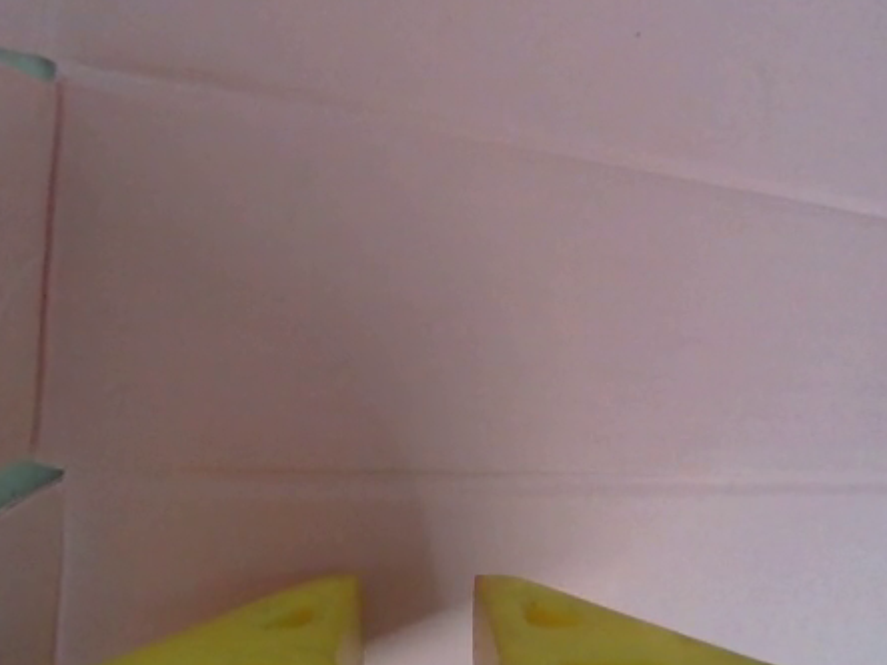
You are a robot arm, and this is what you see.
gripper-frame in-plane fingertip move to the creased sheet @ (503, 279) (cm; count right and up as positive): 1.0, 3.5
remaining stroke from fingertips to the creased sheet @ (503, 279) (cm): 1.9
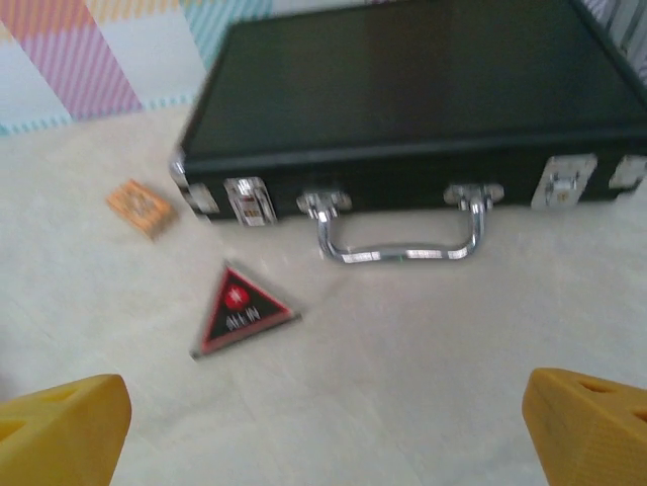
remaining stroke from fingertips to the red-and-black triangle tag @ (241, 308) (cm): 13.8
